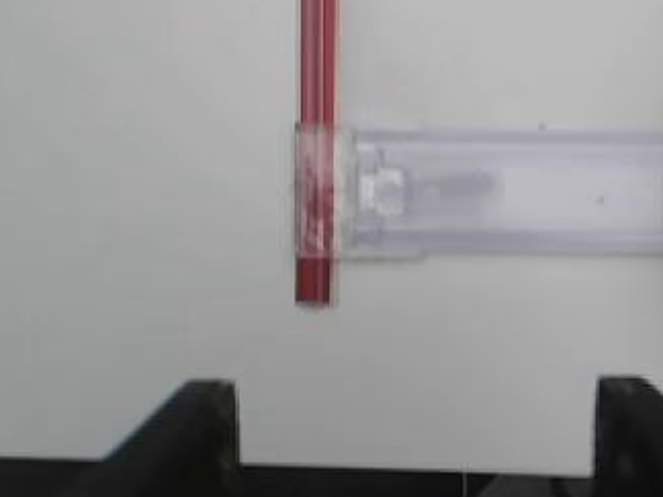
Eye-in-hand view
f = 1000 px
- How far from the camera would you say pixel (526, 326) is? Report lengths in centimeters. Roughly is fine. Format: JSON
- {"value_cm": 28}
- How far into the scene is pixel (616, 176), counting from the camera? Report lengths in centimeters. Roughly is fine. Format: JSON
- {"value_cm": 28}
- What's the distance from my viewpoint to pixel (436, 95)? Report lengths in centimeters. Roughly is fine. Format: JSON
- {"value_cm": 28}
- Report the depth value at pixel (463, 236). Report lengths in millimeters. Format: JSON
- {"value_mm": 283}
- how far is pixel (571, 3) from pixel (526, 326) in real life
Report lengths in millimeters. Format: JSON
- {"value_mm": 92}
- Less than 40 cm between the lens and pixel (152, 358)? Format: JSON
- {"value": true}
